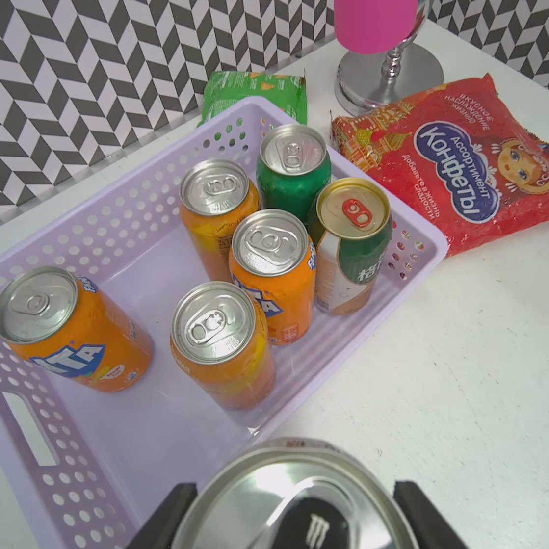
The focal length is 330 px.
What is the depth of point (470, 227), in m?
0.341
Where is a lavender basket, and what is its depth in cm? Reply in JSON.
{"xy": [96, 453], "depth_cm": 28.7}
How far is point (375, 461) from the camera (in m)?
0.283
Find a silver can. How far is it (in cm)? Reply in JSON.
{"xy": [296, 512], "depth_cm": 7.2}
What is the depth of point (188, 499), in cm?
7.8
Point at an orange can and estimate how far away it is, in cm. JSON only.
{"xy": [60, 323], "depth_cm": 21.6}
